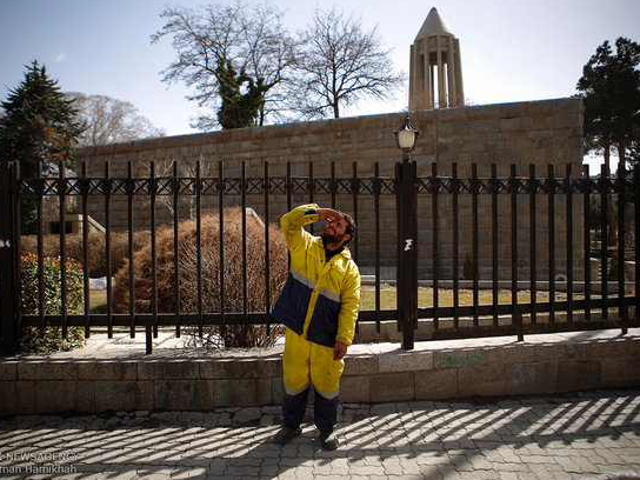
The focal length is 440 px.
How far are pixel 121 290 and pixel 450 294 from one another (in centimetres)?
619

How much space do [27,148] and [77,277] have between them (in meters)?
28.0

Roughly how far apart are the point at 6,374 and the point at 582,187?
5.72 metres

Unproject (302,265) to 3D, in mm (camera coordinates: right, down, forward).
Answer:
(-129, 191, 3338)

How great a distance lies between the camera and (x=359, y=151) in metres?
13.8

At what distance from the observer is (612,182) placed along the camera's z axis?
4648 mm

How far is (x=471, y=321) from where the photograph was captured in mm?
6578

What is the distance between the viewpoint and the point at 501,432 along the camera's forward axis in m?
3.44

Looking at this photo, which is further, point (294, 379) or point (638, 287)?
point (638, 287)

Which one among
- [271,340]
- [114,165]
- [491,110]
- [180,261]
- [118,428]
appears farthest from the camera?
[114,165]

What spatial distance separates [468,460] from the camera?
3016mm

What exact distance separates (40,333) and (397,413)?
3389 millimetres

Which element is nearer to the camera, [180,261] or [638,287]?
[638,287]

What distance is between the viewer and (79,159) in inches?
695

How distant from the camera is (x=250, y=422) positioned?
3.61 meters

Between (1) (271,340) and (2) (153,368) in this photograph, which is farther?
(1) (271,340)

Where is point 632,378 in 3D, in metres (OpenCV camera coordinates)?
(3.10, 1.37, 4.45)

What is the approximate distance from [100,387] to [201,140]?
1292 centimetres

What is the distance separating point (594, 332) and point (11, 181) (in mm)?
5946

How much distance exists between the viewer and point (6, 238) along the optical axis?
3872 mm

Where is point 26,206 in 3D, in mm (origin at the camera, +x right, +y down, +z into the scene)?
(-16223, -1855, 24121)

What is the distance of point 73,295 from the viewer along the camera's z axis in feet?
15.5

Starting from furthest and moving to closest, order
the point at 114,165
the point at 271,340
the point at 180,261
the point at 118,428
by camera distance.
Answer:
the point at 114,165 > the point at 180,261 > the point at 271,340 > the point at 118,428
